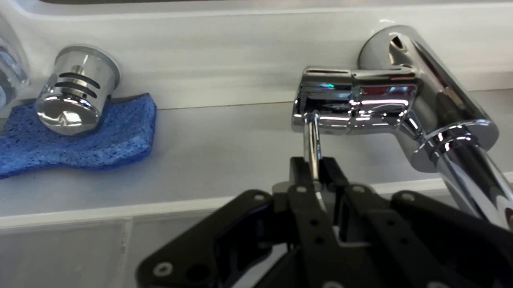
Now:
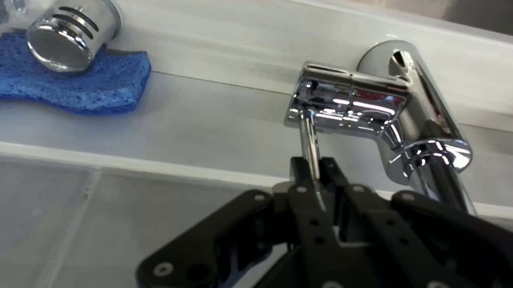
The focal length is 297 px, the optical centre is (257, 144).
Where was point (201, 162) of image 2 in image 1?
[224, 191]
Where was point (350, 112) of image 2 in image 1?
[361, 111]
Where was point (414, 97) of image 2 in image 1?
[425, 83]
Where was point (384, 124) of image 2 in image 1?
[399, 116]
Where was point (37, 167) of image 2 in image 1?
[71, 230]
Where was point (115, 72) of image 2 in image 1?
[124, 121]
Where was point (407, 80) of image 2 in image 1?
[413, 66]
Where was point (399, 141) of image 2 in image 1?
[418, 130]
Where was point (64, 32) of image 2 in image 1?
[69, 98]
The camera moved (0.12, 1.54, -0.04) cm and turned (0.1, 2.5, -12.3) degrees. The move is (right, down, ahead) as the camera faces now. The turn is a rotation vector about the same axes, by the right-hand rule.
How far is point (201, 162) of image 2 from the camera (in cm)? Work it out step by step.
In image 1: (224, 191)
Lens distortion: small
With the camera's turn undone = (224, 191) rotated by (-0.1, -2.5, 12.3) degrees = (201, 182)
Shift in y = 182 - 162 = 20 px
Pixels from centre = 182 - 144 = 38 px
Depth = (focal length · move down - pixels from centre · move ahead) / shift = (297 · 1.54 - 38 · (-0.04)) / 20 = (457.38 - (-1.52)) / 20 = 458.9 / 20 = 22.9 cm
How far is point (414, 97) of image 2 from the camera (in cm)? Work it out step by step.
In image 1: (425, 83)
Lens distortion: small
With the camera's turn undone = (425, 83) rotated by (-0.1, -2.5, 12.3) degrees = (417, 120)
Shift in y = 120 - 97 = 23 px
Pixels from centre = 120 - 144 = -24 px
Depth = (focal length · move down - pixels from centre · move ahead) / shift = (297 · 1.54 - (-24) · (-0.04)) / 23 = (457.38 - 0.96) / 23 = 456.42 / 23 = 19.8 cm
